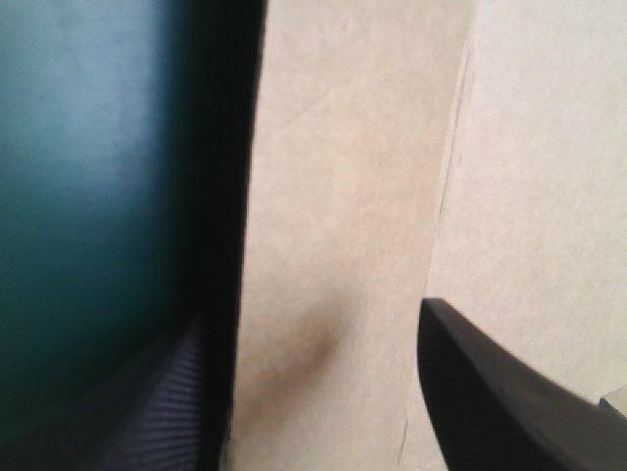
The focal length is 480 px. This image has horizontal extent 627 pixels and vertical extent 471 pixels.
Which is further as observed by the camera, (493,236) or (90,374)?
(493,236)

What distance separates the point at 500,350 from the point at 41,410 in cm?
10.0

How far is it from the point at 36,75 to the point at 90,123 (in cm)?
1.3

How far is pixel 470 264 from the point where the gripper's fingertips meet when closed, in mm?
99

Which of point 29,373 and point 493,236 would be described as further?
point 493,236

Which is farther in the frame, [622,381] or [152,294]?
[622,381]

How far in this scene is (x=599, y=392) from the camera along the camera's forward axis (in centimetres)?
31.1

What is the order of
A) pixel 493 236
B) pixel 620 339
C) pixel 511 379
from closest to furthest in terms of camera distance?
pixel 511 379, pixel 493 236, pixel 620 339

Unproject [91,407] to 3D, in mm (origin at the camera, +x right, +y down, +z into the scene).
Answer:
(-34, 31, 77)

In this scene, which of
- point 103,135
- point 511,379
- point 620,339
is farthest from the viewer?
point 620,339

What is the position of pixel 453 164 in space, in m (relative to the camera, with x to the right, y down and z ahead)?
(0.051, -0.017, 0.173)

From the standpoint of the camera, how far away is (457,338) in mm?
94

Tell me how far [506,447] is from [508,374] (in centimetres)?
1.4

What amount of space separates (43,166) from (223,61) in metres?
0.046

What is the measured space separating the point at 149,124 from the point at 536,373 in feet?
0.300

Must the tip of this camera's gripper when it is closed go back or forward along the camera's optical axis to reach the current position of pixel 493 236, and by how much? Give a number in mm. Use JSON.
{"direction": "forward", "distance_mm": 79}

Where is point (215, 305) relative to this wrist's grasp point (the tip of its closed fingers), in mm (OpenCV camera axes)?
(-27, -6, 10)

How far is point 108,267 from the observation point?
11.1 cm

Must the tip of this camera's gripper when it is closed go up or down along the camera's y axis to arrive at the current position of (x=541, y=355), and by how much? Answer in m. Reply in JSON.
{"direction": "down", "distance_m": 0.042}

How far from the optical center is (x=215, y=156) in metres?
0.119

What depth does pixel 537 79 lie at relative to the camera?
0.624 feet

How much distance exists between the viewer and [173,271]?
0.121m

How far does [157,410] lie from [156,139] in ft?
0.190

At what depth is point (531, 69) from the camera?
0.186 metres

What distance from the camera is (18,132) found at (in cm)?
9.5

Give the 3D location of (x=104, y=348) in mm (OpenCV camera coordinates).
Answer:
(-49, 32, 116)

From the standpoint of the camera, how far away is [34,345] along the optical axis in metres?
0.107
